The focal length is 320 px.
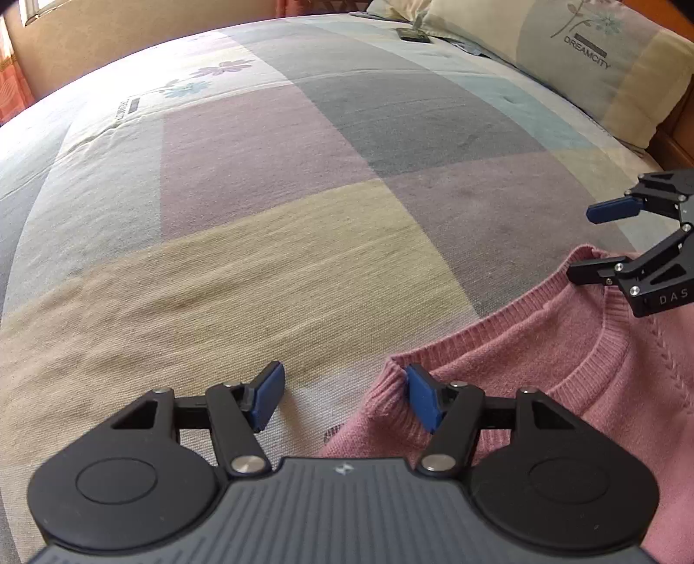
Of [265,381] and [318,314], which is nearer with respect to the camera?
[265,381]

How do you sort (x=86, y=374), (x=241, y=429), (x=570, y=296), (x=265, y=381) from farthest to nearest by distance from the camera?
(x=570, y=296), (x=86, y=374), (x=265, y=381), (x=241, y=429)

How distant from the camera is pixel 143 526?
0.037 m

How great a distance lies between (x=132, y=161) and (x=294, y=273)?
220 mm

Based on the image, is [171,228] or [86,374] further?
[171,228]

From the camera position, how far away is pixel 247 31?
2.057ft

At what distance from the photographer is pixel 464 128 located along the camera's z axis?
0.999ft

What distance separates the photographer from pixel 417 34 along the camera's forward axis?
2.063 feet

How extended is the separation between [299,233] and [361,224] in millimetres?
42

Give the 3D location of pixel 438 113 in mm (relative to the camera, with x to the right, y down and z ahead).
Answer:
(106, -205, 319)

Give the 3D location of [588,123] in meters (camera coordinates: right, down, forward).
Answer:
(0.447, -0.311, 0.407)

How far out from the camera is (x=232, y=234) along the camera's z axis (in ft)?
0.663

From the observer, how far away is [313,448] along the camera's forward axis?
0.137m

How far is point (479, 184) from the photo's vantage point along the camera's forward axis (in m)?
0.248

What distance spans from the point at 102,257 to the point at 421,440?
0.763 feet

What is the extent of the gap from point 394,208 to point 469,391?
157 mm

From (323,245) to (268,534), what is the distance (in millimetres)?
174

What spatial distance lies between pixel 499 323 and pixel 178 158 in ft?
0.942

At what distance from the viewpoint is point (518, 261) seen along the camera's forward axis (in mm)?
204

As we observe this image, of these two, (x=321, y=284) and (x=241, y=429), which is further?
(x=321, y=284)

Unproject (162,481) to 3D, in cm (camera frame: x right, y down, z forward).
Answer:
(-3.6, 3.7, 4.9)

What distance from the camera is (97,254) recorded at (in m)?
0.186

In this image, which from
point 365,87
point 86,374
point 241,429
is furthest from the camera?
point 365,87
